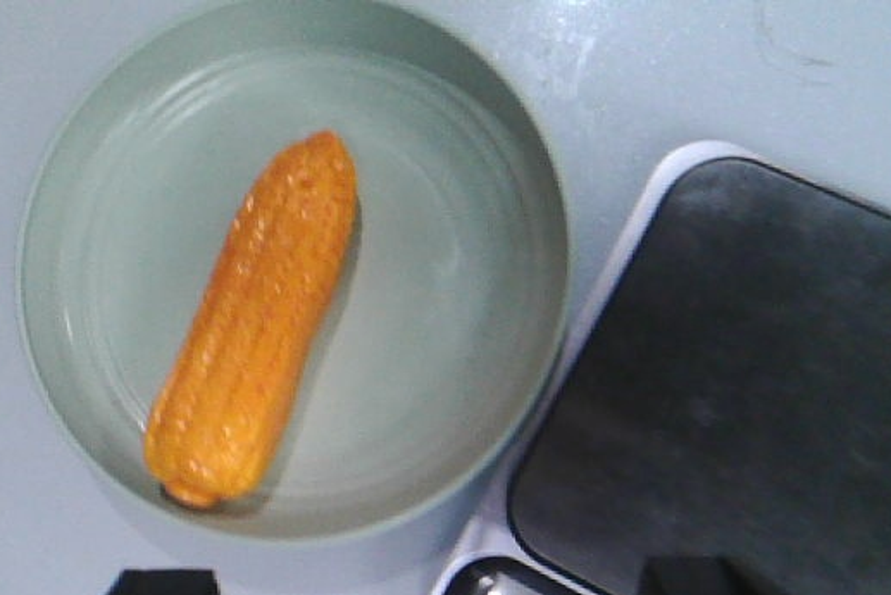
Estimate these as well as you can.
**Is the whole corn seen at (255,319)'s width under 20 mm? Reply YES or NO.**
NO

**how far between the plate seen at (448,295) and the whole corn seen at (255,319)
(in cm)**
approx. 7.0 cm

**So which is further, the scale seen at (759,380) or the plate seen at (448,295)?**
the plate

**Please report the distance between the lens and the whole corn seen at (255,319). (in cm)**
approx. 27.8 cm

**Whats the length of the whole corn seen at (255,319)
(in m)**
approx. 0.134 m

